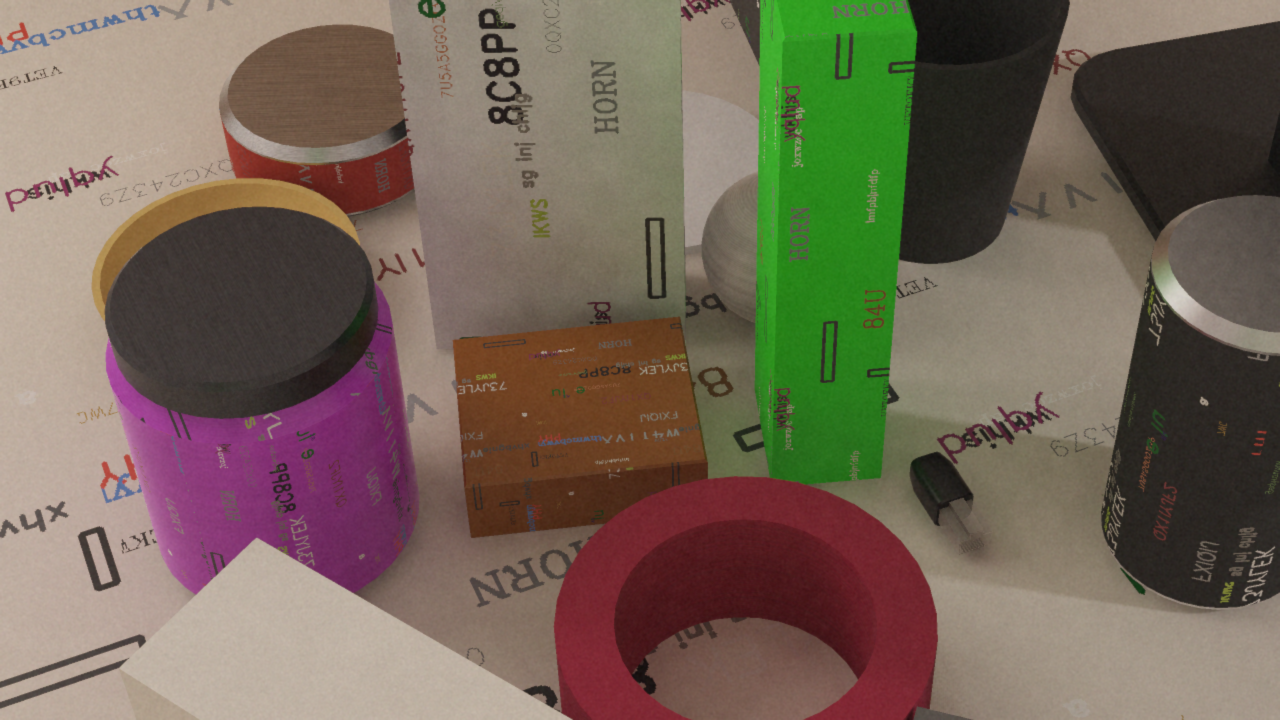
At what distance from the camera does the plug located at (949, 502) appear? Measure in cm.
roughly 68.3 cm
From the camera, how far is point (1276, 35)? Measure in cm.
roughly 85.6 cm
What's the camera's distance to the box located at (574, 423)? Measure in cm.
roughly 69.2 cm
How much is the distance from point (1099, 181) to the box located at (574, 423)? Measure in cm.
roughly 24.8 cm
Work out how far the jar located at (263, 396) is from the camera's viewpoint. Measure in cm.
roughly 60.2 cm
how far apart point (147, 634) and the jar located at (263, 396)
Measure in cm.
roughly 11.3 cm
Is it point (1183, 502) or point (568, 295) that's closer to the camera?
point (1183, 502)
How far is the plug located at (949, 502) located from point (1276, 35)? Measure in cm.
roughly 29.5 cm
